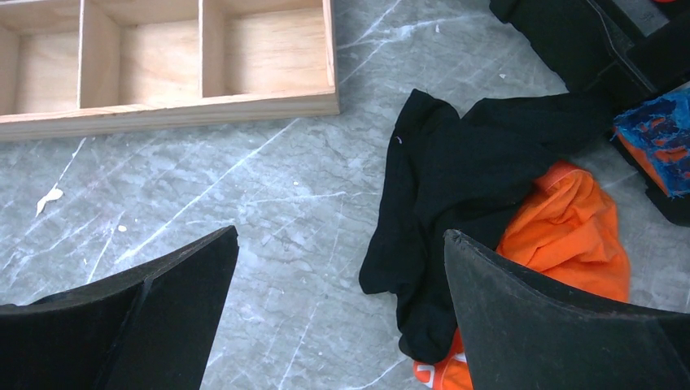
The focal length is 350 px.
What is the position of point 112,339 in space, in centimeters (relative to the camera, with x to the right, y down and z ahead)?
(-5.0, 3.1, 7.3)

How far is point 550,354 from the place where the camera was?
0.069 metres

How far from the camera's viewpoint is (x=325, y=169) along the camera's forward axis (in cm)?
32.9

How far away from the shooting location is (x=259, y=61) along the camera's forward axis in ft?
1.136

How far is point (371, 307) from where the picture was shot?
31.0 centimetres

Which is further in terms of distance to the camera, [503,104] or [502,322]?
[503,104]

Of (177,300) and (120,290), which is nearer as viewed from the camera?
(120,290)

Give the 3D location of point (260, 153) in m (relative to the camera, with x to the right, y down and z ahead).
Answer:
(-0.086, -0.038, 0.335)

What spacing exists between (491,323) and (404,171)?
0.219 m

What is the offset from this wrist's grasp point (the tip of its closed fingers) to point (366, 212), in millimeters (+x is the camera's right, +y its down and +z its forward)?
(19, -1, 172)

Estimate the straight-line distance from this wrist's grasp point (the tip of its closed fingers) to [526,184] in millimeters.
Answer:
157

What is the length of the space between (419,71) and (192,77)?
222 millimetres

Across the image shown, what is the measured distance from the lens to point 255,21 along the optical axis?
0.353m

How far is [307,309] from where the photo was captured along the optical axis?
31.3 centimetres

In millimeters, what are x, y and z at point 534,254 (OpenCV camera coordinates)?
(139, 47, 266)

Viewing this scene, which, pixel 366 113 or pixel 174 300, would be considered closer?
pixel 174 300

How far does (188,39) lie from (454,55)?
0.265 metres

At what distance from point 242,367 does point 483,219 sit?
0.790ft

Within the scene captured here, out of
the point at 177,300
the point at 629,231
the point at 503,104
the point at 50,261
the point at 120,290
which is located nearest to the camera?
the point at 120,290

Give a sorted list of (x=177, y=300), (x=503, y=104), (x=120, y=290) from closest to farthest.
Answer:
(x=120, y=290) → (x=177, y=300) → (x=503, y=104)

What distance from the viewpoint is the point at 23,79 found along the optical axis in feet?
1.184

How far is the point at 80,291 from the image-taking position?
0.260 feet

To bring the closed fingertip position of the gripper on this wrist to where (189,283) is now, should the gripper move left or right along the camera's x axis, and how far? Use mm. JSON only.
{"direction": "left", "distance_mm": 43}

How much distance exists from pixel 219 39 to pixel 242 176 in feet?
0.444

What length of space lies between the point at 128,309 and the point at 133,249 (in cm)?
29.8

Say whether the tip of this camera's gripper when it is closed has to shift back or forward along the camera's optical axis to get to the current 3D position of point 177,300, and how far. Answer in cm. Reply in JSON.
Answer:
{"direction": "back", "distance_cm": 4.9}

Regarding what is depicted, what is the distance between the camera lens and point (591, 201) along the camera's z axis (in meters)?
0.277
